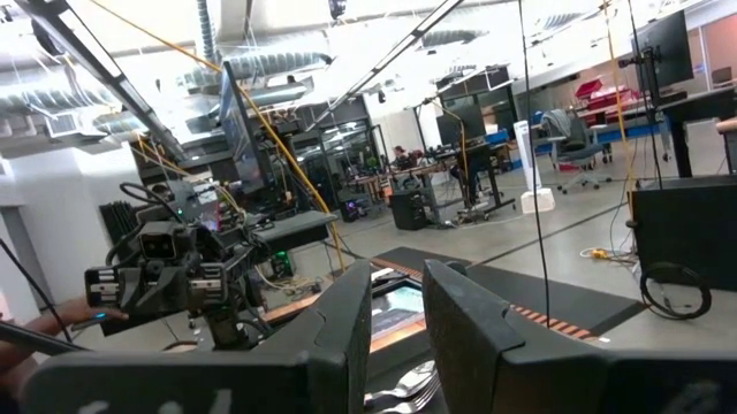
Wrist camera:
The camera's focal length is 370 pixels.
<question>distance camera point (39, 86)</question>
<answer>I'd say 3.6 m.</answer>
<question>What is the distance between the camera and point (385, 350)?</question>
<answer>Approximately 0.5 m.</answer>
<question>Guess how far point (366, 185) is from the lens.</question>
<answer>Estimated at 5.6 m.</answer>
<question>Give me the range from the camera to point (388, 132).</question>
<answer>About 5.5 m.</answer>
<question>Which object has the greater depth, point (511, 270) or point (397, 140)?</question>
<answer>Point (397, 140) is farther.</answer>
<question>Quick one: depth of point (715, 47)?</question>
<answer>3.8 m from the camera.</answer>
